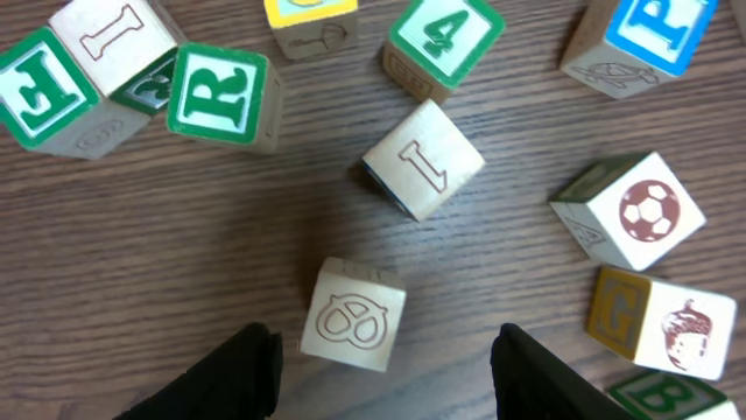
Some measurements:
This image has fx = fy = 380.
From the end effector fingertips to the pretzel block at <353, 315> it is 31 millimeters.
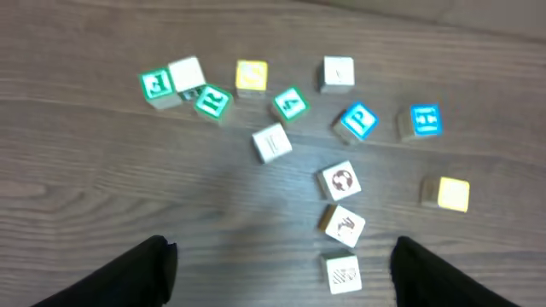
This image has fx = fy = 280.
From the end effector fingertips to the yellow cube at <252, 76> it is 216 millimeters.
